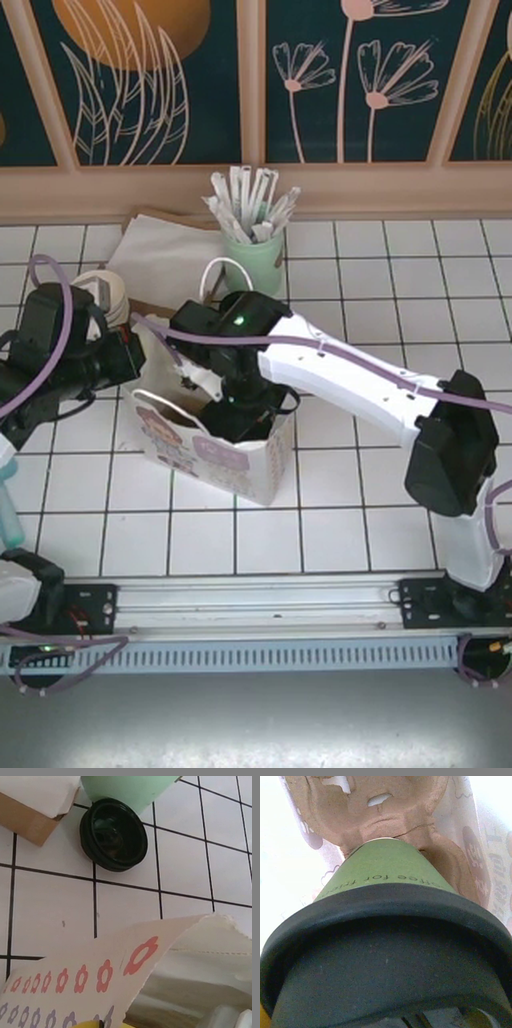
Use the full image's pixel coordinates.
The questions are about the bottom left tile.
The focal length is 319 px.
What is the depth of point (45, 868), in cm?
36.7
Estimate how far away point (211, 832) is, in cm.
51.7
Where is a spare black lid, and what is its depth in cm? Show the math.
Pixel: (114, 834)
Edge pixels: (87, 810), (139, 862)
Span in pixels = √((139 − 87)² + (862 − 810)²) = 74 px
Real span ≈ 8.8 cm
Depth = focal length × real span ÷ span in pixels = 319 × 8.8 ÷ 74 = 37.9 cm
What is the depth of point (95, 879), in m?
0.395
